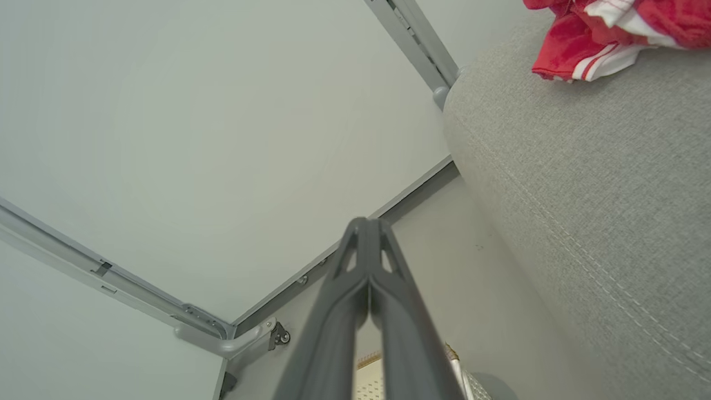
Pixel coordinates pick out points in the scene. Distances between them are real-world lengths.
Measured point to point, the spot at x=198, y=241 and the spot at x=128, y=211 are 18.7 cm apart.
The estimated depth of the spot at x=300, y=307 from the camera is 102.3 cm.
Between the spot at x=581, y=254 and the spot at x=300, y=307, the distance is 91.1 cm.
